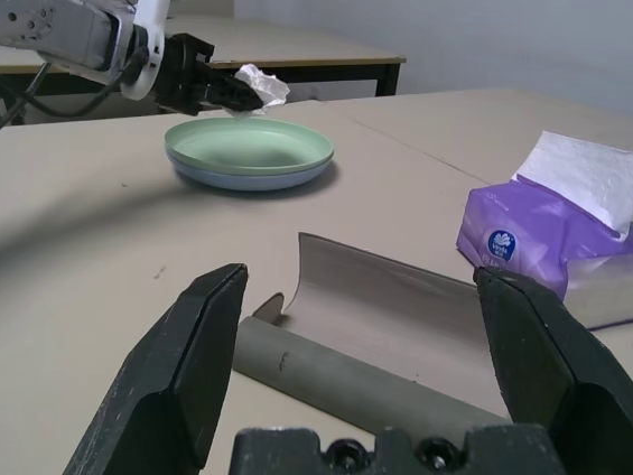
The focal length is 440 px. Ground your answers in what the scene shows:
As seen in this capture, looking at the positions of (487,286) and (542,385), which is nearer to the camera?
(542,385)

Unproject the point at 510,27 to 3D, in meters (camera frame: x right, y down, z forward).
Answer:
(0.611, -0.661, 1.381)

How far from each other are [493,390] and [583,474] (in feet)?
0.625

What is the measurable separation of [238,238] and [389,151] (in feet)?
1.031

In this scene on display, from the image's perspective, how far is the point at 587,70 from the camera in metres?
1.238

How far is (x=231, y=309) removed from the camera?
111 millimetres

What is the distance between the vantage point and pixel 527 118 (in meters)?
0.864

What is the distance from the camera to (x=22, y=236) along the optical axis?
13.73 inches

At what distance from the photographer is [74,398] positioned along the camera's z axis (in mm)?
225

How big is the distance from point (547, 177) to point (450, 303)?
0.158 m

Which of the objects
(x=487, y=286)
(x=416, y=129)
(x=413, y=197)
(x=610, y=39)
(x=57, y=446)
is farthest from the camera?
(x=610, y=39)

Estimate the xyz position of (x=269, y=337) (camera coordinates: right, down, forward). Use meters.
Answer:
(-0.026, 0.055, 0.244)

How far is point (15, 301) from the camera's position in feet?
0.929

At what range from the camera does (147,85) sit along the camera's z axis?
37.3cm

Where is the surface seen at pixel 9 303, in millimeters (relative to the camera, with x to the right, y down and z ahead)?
(-198, 42, 282)

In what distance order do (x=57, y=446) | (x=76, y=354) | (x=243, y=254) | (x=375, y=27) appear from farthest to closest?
(x=375, y=27)
(x=243, y=254)
(x=76, y=354)
(x=57, y=446)

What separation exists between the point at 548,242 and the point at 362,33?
70.57 inches

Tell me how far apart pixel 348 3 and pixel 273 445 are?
210.2 centimetres

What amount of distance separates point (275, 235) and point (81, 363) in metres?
0.187

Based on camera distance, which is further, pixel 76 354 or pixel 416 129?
pixel 416 129

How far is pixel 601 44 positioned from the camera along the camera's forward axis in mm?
1199

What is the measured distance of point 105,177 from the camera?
0.456 m

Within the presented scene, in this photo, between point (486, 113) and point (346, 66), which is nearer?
point (486, 113)
